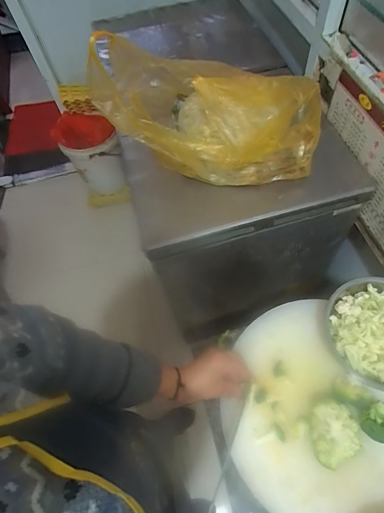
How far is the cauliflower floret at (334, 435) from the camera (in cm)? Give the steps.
Opposite edges: (334, 400), (334, 470)
True size ~ 11.0 cm
Size in pixels = 470 - 400 = 70 px
Focal length ~ 320 px
Depth = focal length * true size / size in pixels = 320 * 11.0 / 70 = 50.3 cm
